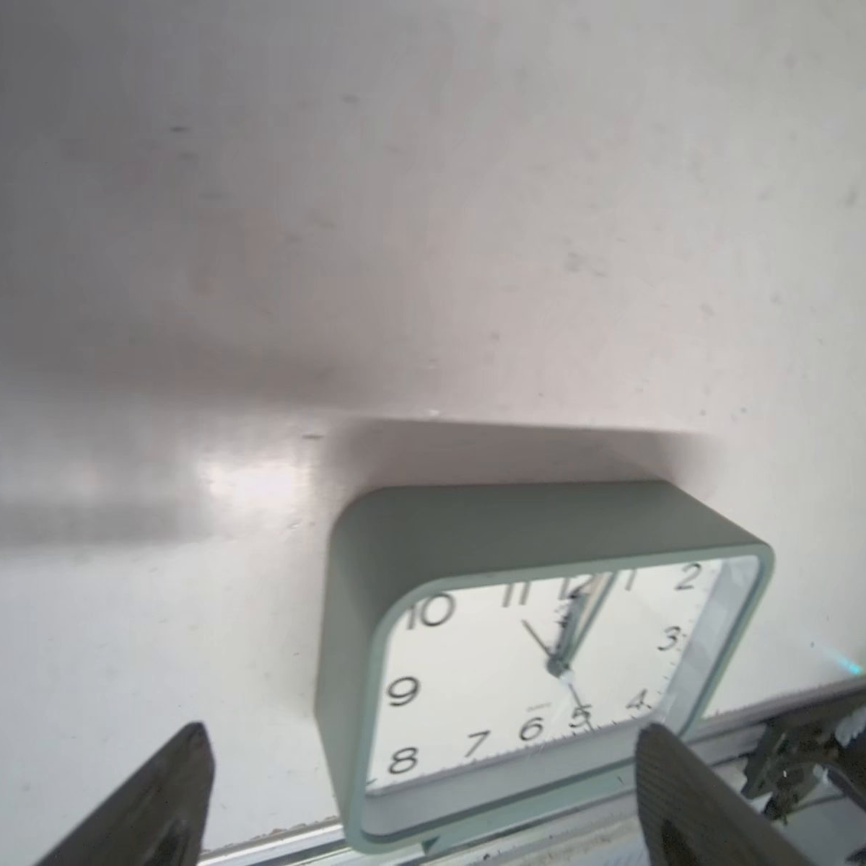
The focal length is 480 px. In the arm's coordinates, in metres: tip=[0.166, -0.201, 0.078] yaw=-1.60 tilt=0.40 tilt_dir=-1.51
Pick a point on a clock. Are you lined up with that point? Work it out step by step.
Clock: at (535, 618)
Where the gripper would land: (303, 543)
Error right in the image ≈ 0.070 m
Error up in the image ≈ -0.031 m
Image right, in the arm's axes = (cos(yaw), sin(yaw)) = (cos(-1.60), sin(-1.60)) = (-0.029, -1.000)
Image up, in the arm's axes = (-sin(yaw), cos(yaw)) = (1.000, -0.029)
Move = error right × image right + error up × image up = 0.070 × (-0.029, -1.000) + (-0.031) × (1.000, -0.029) = (-0.033, -0.069) m
Goal = tip + move = (0.166, -0.201) + (-0.033, -0.069) = (0.133, -0.270) m
Length of the move = √((-0.033)² + (-0.069)²) = 0.076 m
Lined up (within 0.02 m)? 0.076 ≥ 0.02, so no
